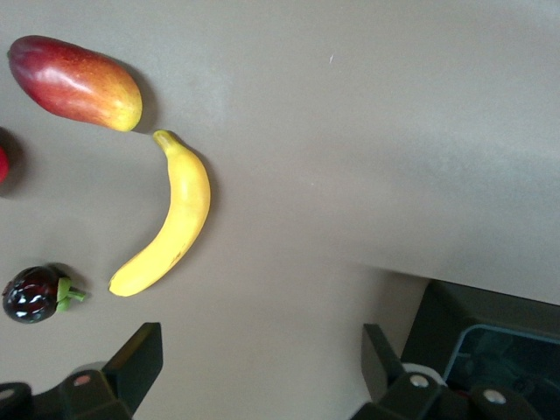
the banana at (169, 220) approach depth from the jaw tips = 18.1 cm
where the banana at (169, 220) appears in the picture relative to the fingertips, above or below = above
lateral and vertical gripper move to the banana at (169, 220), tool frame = left: 10.4 cm; up: 4.0 cm
